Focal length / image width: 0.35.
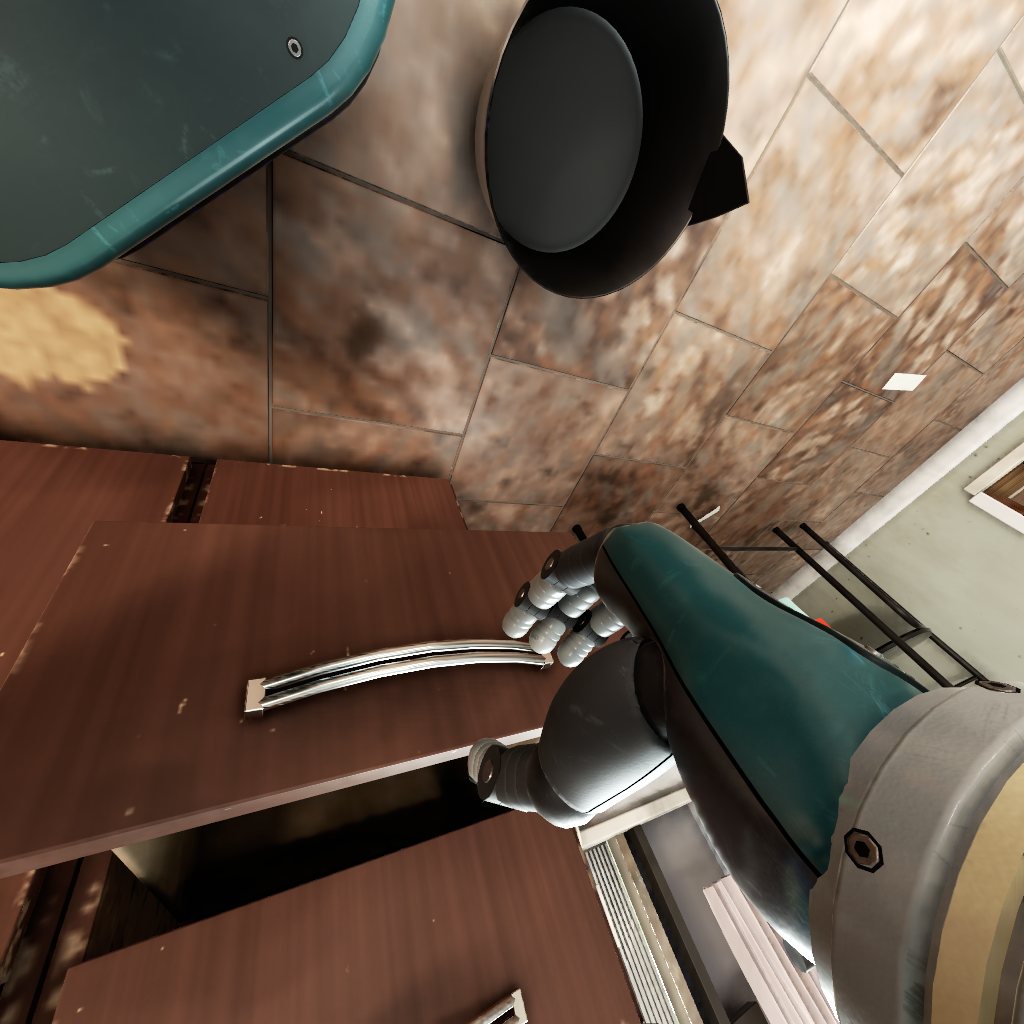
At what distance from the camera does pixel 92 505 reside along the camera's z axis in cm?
45.1

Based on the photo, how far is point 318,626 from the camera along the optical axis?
0.767 feet

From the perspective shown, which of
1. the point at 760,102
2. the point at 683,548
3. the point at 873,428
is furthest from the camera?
the point at 873,428

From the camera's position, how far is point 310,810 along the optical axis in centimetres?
51.5

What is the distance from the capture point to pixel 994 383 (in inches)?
49.12

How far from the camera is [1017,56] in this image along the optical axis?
59.7cm

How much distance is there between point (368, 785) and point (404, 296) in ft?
2.238

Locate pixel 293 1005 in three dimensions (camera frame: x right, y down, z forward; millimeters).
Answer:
(-137, 309, 249)

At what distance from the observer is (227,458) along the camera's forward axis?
2.024 feet

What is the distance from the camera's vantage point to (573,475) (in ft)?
2.954

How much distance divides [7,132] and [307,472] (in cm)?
42.9

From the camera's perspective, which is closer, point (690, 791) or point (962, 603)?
point (690, 791)

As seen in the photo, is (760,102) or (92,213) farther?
(760,102)

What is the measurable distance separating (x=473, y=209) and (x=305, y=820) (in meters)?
0.807

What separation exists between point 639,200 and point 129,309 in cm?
64.4

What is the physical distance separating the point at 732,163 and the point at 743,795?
591 mm

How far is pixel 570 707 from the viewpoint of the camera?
0.098 meters

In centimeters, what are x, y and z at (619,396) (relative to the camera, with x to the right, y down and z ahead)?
(21.4, -23.0, 78.9)

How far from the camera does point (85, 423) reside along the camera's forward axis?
524mm

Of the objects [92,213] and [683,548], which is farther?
[92,213]

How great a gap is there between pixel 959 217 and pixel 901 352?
301 millimetres

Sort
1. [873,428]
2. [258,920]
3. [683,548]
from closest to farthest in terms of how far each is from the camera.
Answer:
1. [683,548]
2. [258,920]
3. [873,428]

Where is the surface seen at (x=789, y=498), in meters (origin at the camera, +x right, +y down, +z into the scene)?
(0.923, -0.045, 1.320)
